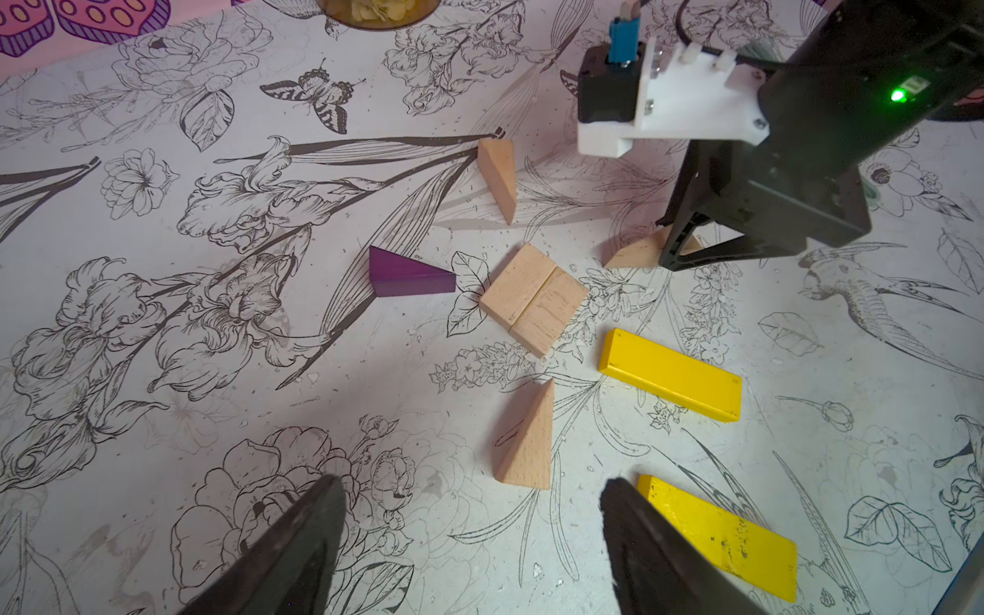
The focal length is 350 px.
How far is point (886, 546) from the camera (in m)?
0.220
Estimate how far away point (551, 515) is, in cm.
21.4
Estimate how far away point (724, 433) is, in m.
0.239
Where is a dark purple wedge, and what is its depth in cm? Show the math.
Position in the image: (407, 273)
Opposite edges: (368, 271), (449, 271)
Size in the image = 449 - 368 = 81 px
True size ≈ 5.4 cm
Depth = focal length × true size / size in the image = 350 × 5.4 / 81 = 23.3 cm
